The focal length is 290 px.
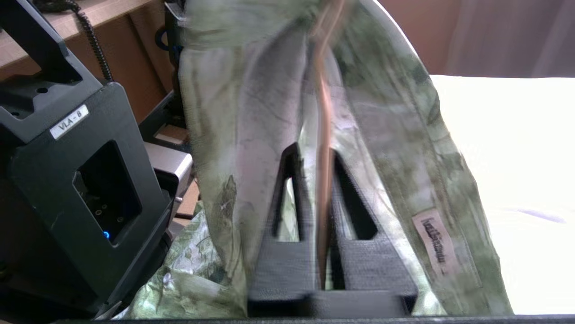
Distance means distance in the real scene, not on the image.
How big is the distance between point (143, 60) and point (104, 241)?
170.3cm

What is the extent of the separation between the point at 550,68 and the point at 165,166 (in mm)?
1586

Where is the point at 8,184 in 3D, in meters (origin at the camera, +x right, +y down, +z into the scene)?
(-0.219, 0.017, 0.223)

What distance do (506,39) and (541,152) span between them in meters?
1.101

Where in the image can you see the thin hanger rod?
(322,112)

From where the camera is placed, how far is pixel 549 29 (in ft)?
3.780

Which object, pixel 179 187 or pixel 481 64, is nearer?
pixel 179 187

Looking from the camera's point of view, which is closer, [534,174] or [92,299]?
[92,299]

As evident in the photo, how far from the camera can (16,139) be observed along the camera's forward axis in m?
0.217

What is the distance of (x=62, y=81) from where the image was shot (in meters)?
0.259

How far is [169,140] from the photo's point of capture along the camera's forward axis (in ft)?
1.925

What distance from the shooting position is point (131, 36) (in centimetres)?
162.4

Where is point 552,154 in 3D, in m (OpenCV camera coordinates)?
(0.416, -0.013, 0.450)

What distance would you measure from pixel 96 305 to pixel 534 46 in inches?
66.47

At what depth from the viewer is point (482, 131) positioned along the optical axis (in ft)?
1.649

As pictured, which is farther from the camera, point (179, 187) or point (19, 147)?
point (179, 187)

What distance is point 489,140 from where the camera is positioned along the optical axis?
0.488 m

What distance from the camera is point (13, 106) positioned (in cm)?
22.6
